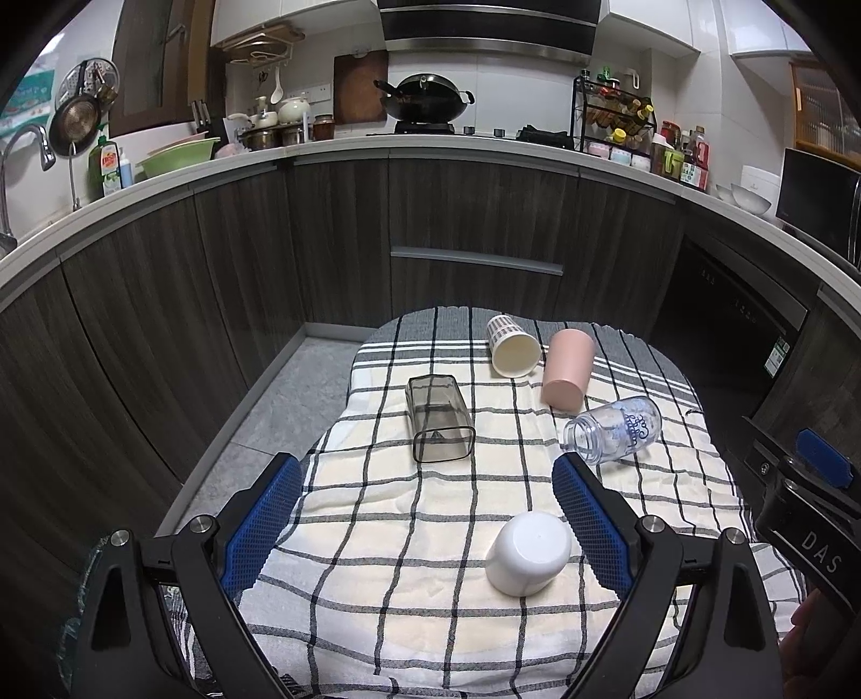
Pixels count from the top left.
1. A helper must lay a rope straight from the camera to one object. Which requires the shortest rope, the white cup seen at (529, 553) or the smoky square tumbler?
The white cup
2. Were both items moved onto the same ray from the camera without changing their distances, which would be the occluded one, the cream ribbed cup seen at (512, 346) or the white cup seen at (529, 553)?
The cream ribbed cup
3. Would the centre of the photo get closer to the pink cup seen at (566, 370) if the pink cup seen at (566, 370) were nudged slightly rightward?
No
